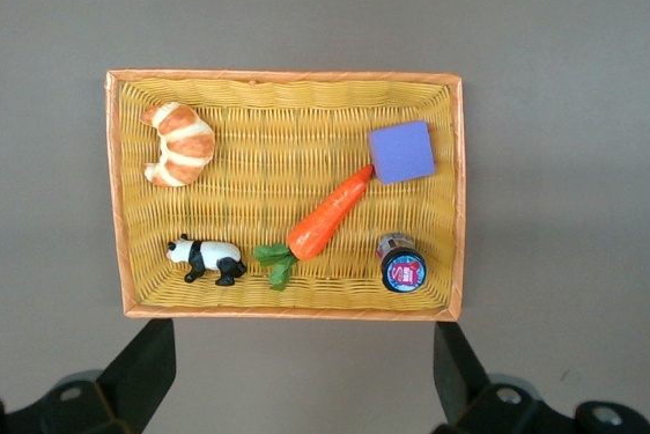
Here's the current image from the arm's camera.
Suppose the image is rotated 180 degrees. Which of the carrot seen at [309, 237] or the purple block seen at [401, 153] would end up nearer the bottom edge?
the purple block
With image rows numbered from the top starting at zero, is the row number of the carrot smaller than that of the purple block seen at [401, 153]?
no
